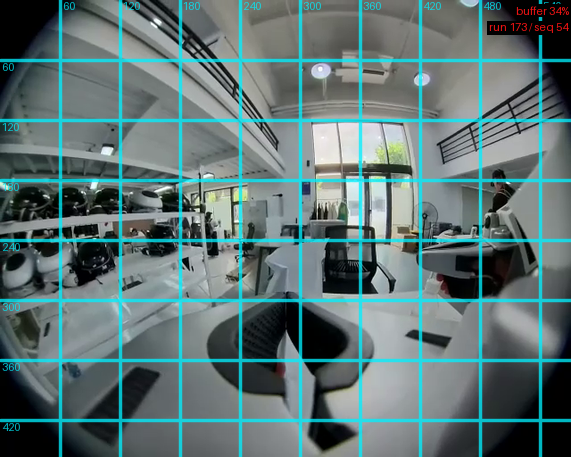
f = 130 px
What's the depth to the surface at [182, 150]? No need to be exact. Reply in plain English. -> Estimated at 2.9 m.
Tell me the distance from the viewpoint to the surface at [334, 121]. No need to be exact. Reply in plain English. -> 5.2 m or so.
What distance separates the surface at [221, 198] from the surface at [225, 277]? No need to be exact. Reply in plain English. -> It comes to 4.6 m.
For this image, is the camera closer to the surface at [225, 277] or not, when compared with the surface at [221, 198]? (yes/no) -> yes
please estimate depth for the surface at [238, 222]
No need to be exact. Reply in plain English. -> Roughly 6.7 m.
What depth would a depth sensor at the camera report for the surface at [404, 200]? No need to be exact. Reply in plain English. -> Somewhere near 4.9 m.
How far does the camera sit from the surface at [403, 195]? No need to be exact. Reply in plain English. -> The camera is 4.9 m from the surface at [403, 195].
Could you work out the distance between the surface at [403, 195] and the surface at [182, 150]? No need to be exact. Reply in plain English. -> About 8.4 m.
